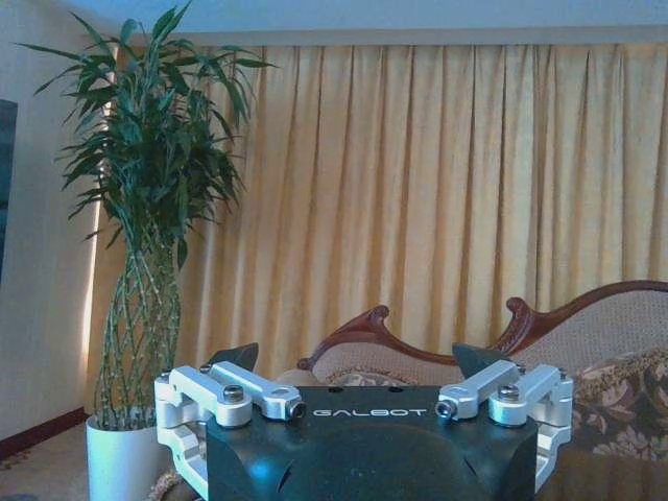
Query: Where along the depth axis is the tall potted plant at (146, 208), counting from the camera? Say it as you would aloud.
Result: One hundred seventy-two centimetres
Query: Find the depth of the curtain at (418, 177). Say it as you would aloud.
Result: Two hundred twenty-nine centimetres
Query: Which of pixel (624, 385) and pixel (477, 52) is at the greater distance from the camera?
Result: Pixel (477, 52)
